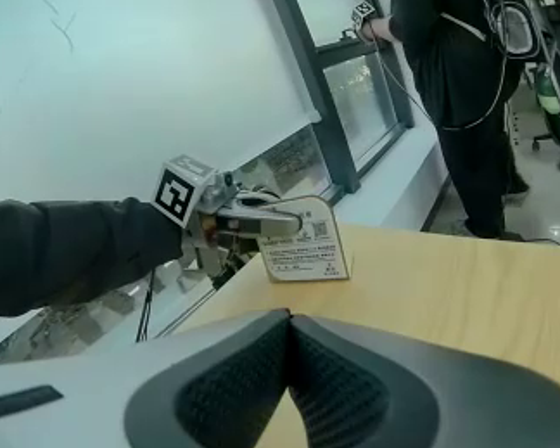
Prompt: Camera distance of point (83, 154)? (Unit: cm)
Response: about 60.5 cm

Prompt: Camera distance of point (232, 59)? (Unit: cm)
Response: about 84.1 cm

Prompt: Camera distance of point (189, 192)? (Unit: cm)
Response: about 31.9 cm

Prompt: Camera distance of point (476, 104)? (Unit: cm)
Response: about 70.4 cm

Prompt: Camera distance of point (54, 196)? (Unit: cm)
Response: about 57.3 cm

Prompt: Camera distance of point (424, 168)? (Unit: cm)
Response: about 120.9 cm

